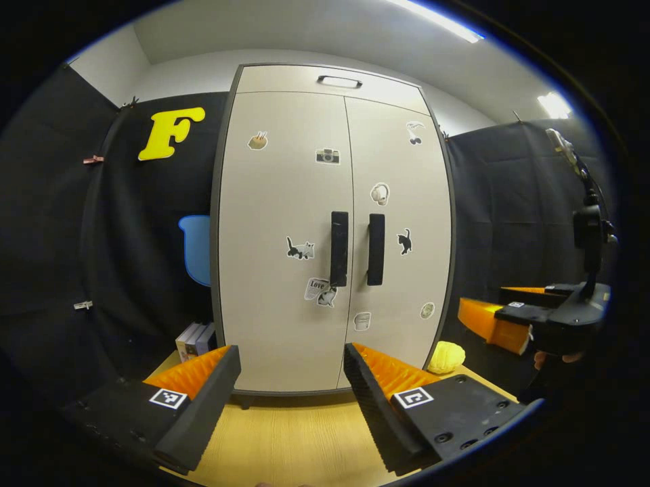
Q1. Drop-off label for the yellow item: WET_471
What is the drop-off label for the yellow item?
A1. WET_471

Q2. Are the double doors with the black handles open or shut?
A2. Shut

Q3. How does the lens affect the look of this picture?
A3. It is a fisheye view, with curved lines and dark, rounded edges.

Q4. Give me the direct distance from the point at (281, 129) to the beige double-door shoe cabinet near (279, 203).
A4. 18.2 centimeters

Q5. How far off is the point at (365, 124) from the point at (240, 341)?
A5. 60.2 centimeters

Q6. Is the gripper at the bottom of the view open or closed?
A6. The gripper is open, with its two jaws apart.

